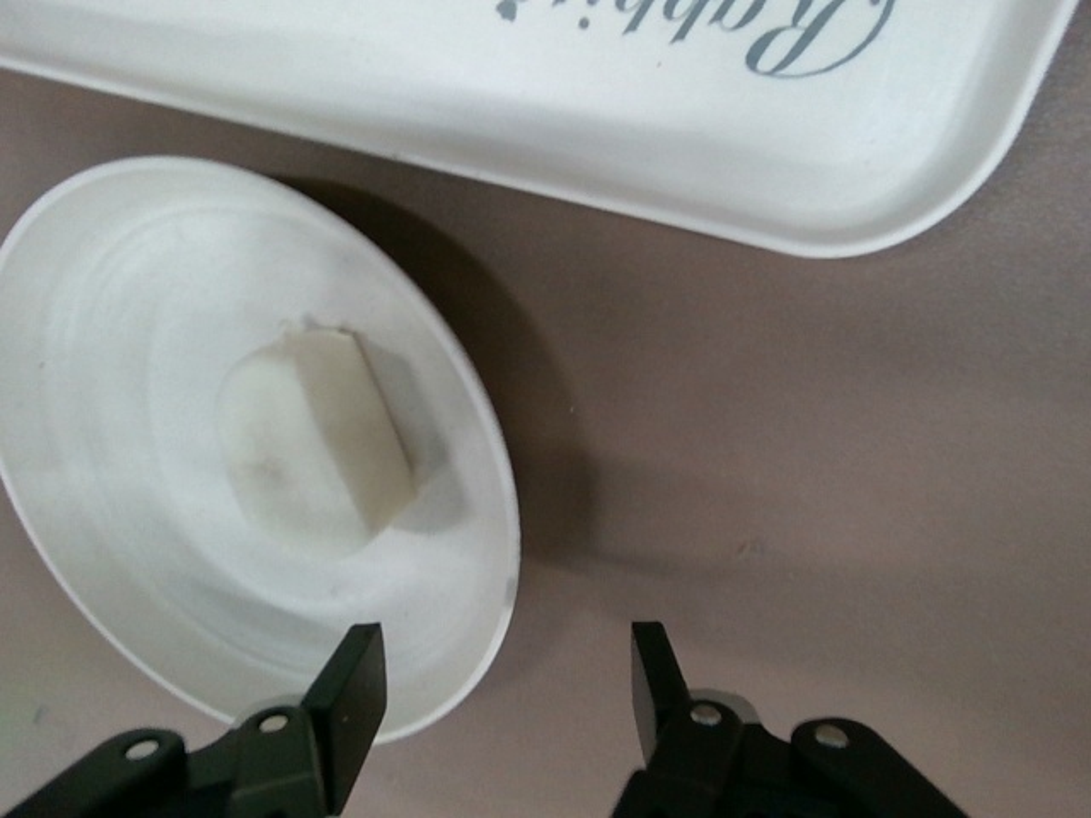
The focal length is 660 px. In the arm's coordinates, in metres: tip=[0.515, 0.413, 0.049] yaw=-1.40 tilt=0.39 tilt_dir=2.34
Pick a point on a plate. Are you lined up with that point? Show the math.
Plate: pixel (138, 307)
Going straight down, the gripper lands at: (564, 551)
Error right in the image ≈ -0.146 m
Error up in the image ≈ 0.073 m
Image right, in the arm's axes = (cos(yaw), sin(yaw)) = (cos(-1.40), sin(-1.40)) = (0.170, -0.985)
Image up, in the arm's axes = (-sin(yaw), cos(yaw)) = (0.985, 0.170)
Move = error right × image right + error up × image up = -0.146 × (0.170, -0.985) + 0.073 × (0.985, 0.170) = (0.047, 0.156) m
New position = tip + move = (0.515, 0.413) + (0.047, 0.156) = (0.562, 0.569) m
Length of the move = √(0.047² + 0.156²) = 0.163 m
Lined up (within 0.02 m)? 0.163 ≥ 0.02, so no
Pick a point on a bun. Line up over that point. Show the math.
Bun: pixel (317, 447)
Going straight down, the gripper lands at: (564, 551)
Error right in the image ≈ -0.061 m
Error up in the image ≈ 0.041 m
Image right, in the arm's axes = (cos(yaw), sin(yaw)) = (cos(-1.40), sin(-1.40)) = (0.170, -0.985)
Image up, in the arm's axes = (-sin(yaw), cos(yaw)) = (0.985, 0.170)
Move = error right × image right + error up × image up = -0.061 × (0.170, -0.985) + 0.041 × (0.985, 0.170) = (0.030, 0.067) m
New position = tip + move = (0.515, 0.413) + (0.030, 0.067) = (0.545, 0.480) m
Length of the move = √(0.030² + 0.067²) = 0.073 m
Lined up before moving (within 0.02 m)? 0.073 ≥ 0.02, so no
